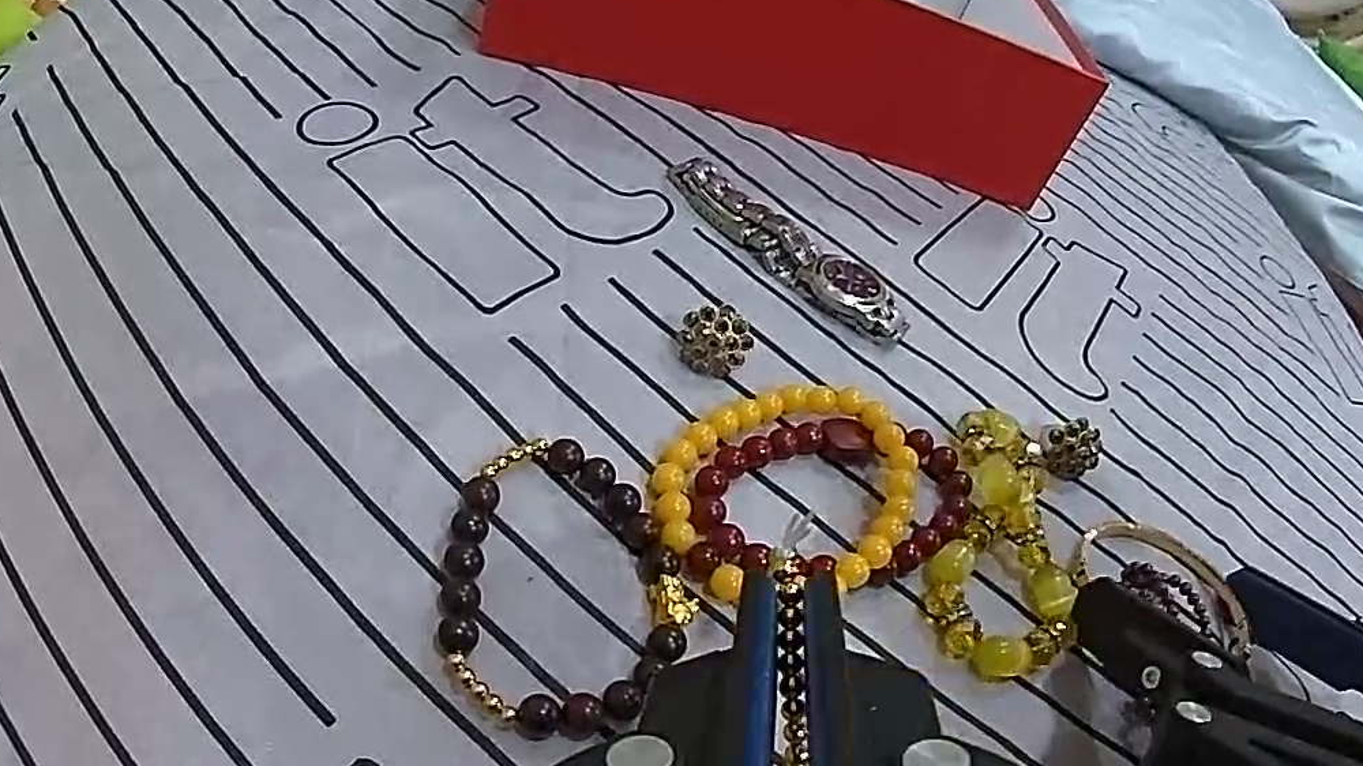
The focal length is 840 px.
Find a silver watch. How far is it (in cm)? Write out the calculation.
Position in the image: (803, 255)
Edges: (672, 176), (907, 330)
Apparent size = √((907 − 672)² + (330 − 176)²) = 281 px
Actual size ≈ 8.8 cm
Distance from the camera = focal length × actual size / apparent size = 840 × 8.8 / 281 = 26.3 cm
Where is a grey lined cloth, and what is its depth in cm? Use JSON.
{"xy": [108, 446], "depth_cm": 13.5}
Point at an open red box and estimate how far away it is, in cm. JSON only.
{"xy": [789, 64], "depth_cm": 28.4}
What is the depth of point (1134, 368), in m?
0.29
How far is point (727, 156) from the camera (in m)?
0.28
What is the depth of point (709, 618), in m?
0.17
